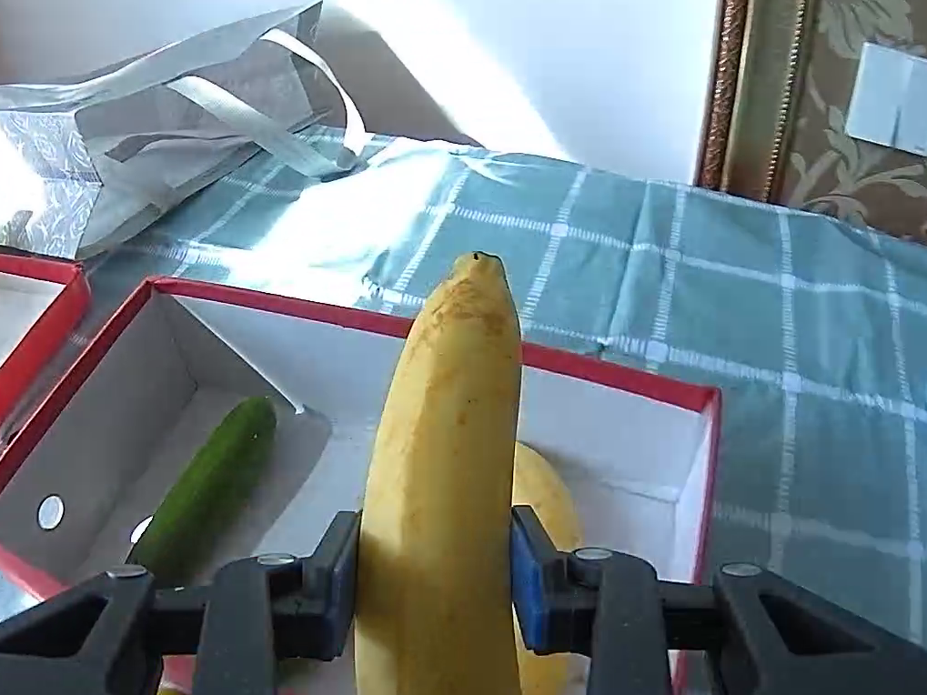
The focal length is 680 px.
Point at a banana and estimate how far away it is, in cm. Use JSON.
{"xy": [431, 616], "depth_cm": 11.4}
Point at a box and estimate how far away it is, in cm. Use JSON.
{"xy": [629, 439], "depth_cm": 31.8}
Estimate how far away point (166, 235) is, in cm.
53.8
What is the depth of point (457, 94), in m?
0.728
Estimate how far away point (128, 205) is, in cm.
51.9
